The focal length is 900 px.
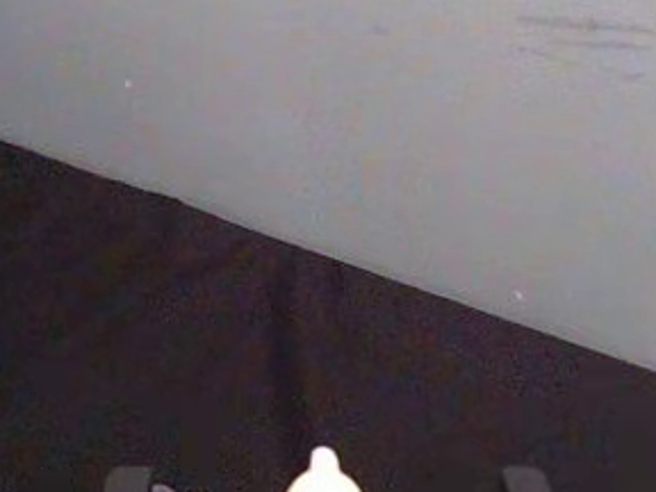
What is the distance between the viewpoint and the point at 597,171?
16.42 inches

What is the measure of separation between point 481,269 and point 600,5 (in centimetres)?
15.5

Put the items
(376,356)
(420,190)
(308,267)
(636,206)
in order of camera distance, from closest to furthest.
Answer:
(636,206), (376,356), (420,190), (308,267)

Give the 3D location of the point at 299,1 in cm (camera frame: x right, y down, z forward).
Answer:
(-1.5, -13.1, 47.6)

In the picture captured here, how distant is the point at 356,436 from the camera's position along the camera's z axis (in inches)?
15.91

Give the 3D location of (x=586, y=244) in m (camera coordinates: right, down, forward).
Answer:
(0.124, -0.001, 0.437)

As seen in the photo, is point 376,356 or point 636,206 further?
point 376,356

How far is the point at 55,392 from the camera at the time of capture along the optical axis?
43.7cm

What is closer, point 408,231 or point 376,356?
point 376,356

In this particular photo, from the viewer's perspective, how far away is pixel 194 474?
0.390 metres

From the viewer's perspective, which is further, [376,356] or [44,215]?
[44,215]

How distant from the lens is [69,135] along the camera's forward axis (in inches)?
25.79

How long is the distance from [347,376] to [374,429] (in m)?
0.037

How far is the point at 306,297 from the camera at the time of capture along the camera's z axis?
49.2cm

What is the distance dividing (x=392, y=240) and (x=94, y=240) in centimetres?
19.0

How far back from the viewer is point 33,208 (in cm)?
60.0

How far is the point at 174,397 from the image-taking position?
42.9 centimetres

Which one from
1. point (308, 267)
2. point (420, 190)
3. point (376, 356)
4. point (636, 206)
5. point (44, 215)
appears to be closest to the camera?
point (636, 206)

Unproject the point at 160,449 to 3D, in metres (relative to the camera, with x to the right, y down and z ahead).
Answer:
(-0.075, 0.091, 0.401)

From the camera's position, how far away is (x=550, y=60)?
0.407 meters

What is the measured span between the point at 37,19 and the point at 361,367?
0.358 m

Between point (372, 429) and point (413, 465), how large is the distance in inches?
1.07

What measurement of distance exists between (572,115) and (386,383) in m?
0.152
